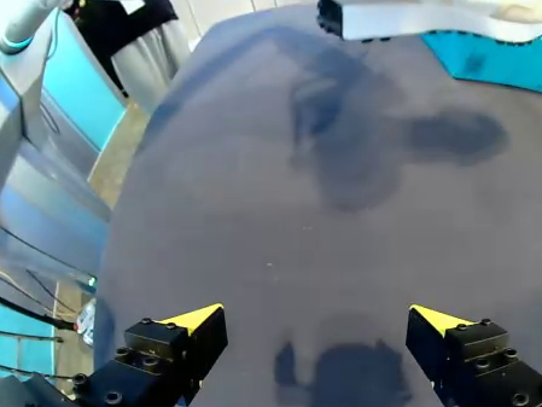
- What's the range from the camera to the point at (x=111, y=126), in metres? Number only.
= 2.205
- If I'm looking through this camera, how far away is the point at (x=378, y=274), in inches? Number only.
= 9.4
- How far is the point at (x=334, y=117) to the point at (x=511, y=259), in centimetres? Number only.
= 31.5
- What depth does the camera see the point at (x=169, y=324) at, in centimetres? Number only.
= 8.4
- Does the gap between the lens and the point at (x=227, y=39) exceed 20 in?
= Yes
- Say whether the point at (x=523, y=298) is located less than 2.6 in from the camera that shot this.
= No
